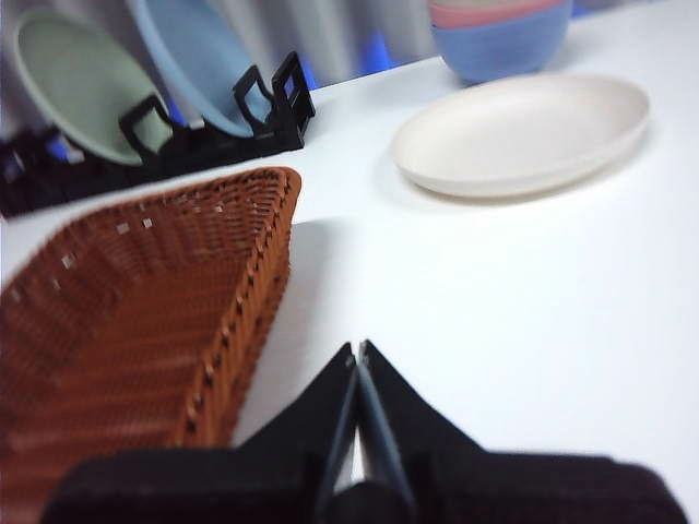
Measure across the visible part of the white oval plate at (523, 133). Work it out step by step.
True span ≈ 19.3 cm
Edges: (392, 154), (649, 119)
Span in pixels = √((649 - 392)² + (154 - 119)²) = 259 px
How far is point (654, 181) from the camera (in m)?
0.34
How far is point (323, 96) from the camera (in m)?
0.72
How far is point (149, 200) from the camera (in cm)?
37.8
